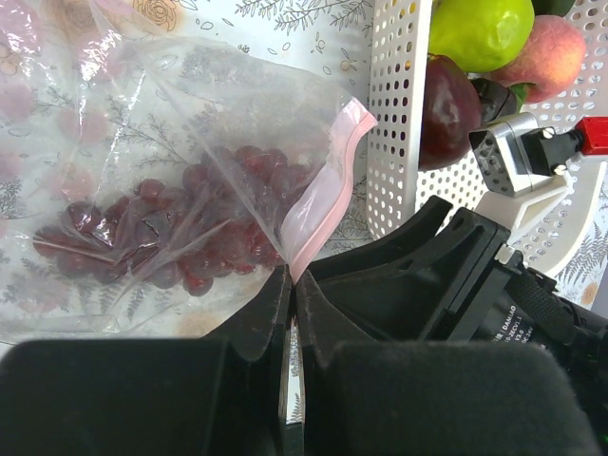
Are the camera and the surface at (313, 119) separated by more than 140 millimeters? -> yes
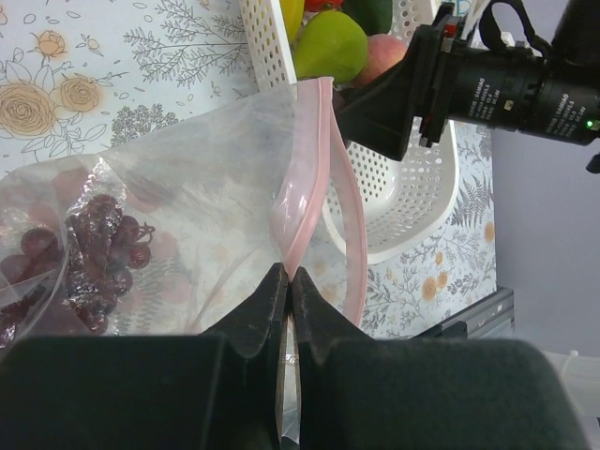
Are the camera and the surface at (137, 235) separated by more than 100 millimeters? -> yes
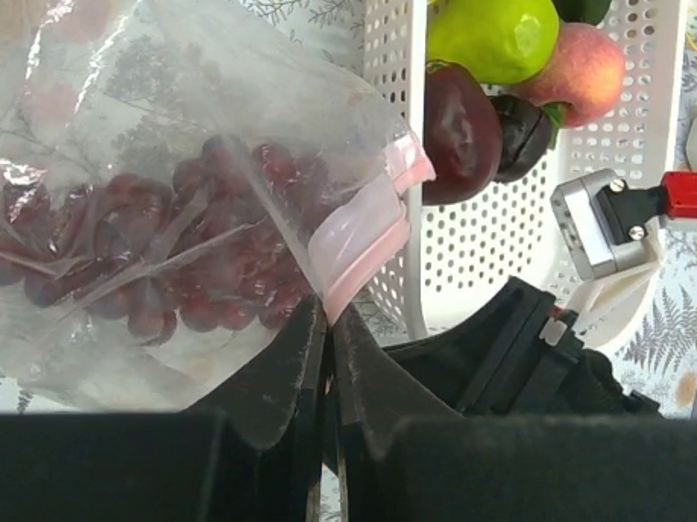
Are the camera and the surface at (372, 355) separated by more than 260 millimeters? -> no
